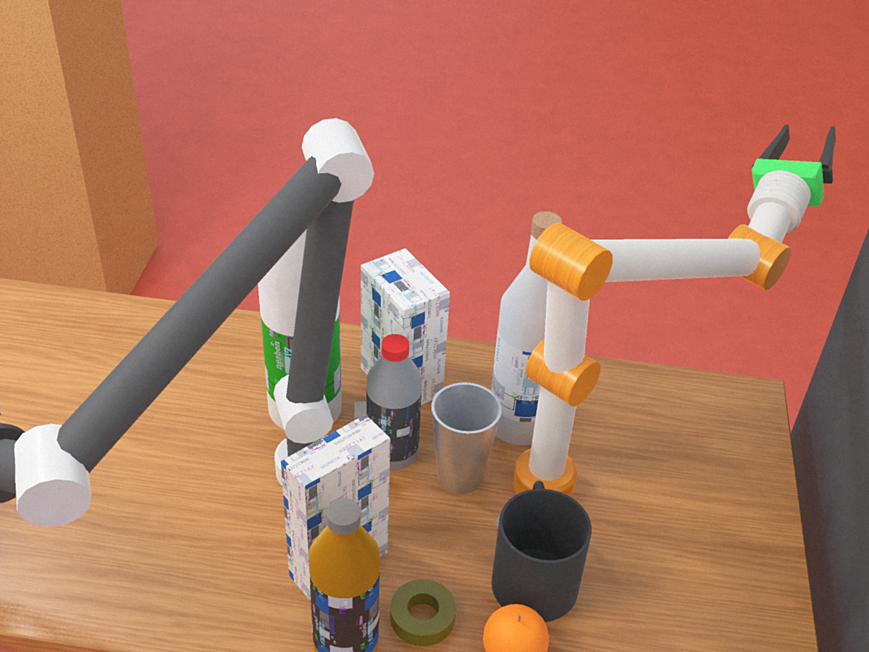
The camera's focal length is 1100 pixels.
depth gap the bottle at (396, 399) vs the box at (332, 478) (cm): 15.8
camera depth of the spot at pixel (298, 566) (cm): 111.4
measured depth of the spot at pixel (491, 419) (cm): 121.7
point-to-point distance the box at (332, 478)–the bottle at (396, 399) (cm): 17.9
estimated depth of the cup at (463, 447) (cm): 117.8
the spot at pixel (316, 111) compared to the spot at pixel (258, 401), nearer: spot at pixel (258, 401)
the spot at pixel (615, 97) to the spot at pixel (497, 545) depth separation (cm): 242.0
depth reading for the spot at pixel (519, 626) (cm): 105.1
